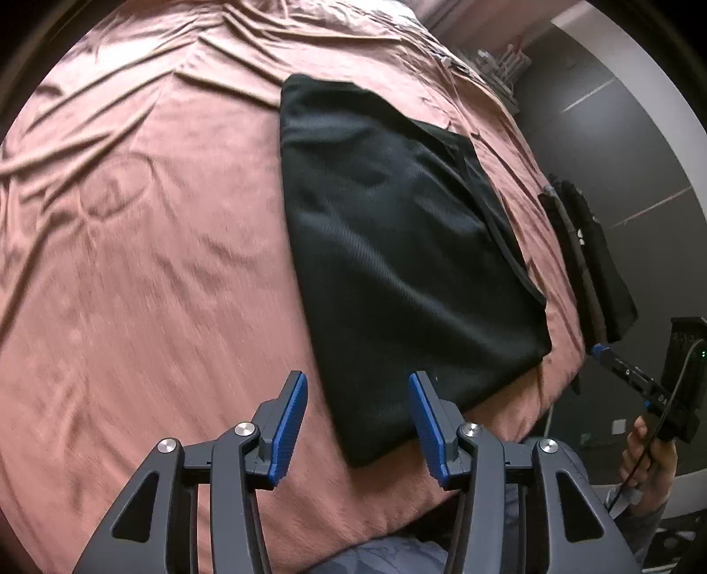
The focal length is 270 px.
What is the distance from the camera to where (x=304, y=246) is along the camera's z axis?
0.15 meters

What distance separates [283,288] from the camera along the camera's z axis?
5.93 inches

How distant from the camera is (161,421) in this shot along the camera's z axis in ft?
0.32

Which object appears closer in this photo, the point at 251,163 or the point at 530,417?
the point at 251,163

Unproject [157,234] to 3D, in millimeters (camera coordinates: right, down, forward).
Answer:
(-112, -40, 120)

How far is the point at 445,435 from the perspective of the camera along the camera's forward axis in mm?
74

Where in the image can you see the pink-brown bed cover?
(145, 247)

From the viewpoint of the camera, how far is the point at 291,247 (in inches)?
6.15

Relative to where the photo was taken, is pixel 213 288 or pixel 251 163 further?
pixel 251 163

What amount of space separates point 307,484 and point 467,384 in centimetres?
12.8

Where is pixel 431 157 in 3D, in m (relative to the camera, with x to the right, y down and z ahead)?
(0.079, -0.152, 0.243)

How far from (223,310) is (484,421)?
20.6 centimetres

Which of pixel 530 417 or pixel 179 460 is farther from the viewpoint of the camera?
pixel 530 417

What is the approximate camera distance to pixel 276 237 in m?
0.16

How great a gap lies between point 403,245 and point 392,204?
0.115 ft

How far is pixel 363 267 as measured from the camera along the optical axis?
0.17m

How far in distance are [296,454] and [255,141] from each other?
213 mm

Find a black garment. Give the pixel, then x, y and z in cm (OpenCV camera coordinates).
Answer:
(398, 247), at (3.0, -4.0, 18.4)

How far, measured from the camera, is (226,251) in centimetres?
13.9
